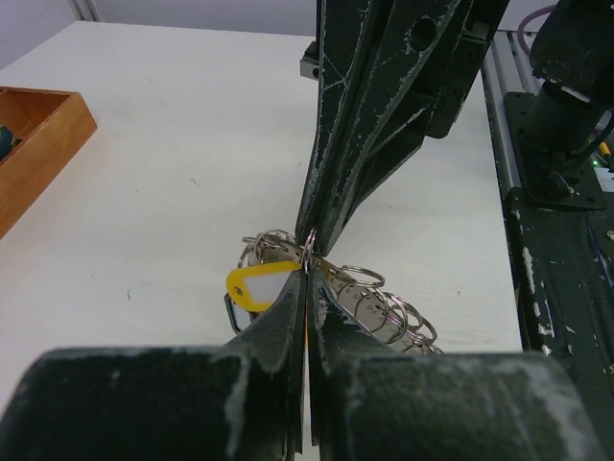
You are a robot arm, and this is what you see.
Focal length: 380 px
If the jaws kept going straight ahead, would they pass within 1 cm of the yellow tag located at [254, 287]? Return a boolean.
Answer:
False
